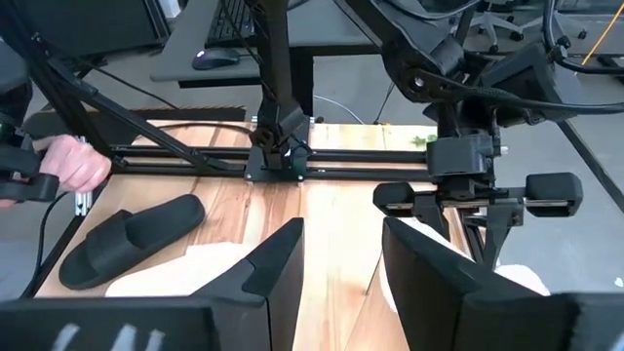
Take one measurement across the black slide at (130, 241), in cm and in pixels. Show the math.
True size ≈ 9.4 cm
Edges: (114, 215), (142, 260)
Size in pixels = √((142 - 114)² + (260 - 215)²) = 53 px
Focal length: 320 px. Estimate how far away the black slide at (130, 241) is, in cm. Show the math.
Distance = focal length × true size / size in pixels = 320 × 9.4 / 53 = 56.8 cm
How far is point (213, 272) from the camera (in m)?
0.51
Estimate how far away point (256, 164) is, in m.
0.67
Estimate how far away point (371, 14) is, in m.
0.33
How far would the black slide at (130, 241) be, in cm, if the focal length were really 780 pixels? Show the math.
Distance = focal length × true size / size in pixels = 780 × 9.4 / 53 = 138.3 cm
